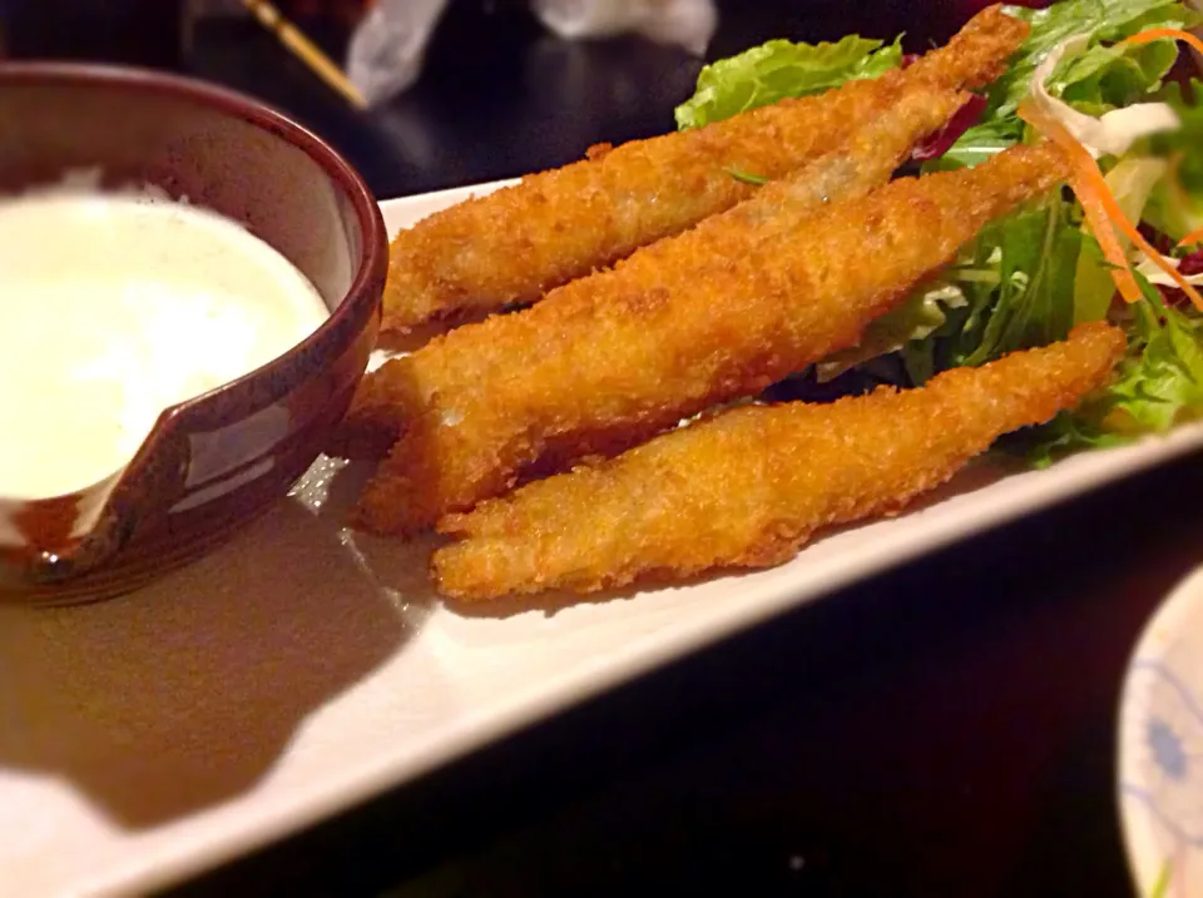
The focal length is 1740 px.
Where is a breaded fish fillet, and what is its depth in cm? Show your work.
Location: (668, 335)
Endpoints: (357, 510), (1064, 164)
Size in pixels = √((1064 - 357)² + (510 - 164)²) = 787 px
Physical size ≈ 12.5 cm
Depth = focal length · physical size / size in pixels = 1740 · 12.5 / 787 = 27.6 cm
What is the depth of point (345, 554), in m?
0.262
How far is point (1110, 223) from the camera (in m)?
0.303
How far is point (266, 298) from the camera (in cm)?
24.0
